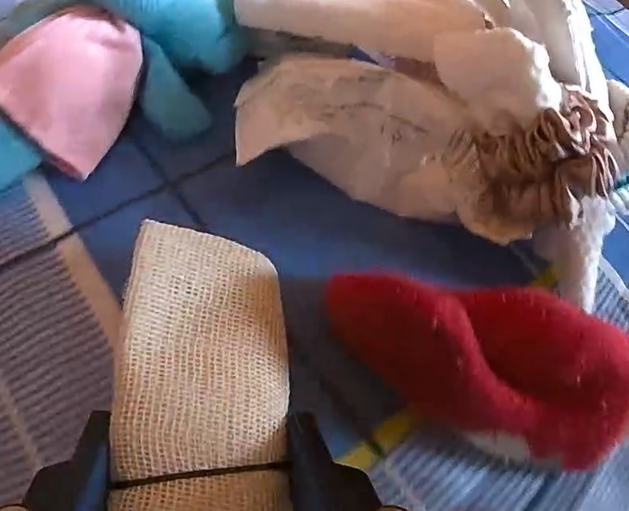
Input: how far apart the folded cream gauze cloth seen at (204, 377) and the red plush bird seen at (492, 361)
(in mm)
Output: 87 mm
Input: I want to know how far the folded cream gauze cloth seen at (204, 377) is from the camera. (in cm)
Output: 11.7 cm
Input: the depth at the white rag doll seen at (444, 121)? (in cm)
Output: 17.2 cm
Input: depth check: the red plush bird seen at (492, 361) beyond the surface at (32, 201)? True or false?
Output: false
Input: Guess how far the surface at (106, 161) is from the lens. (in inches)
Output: 7.2 in
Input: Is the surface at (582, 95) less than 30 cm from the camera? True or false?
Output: true
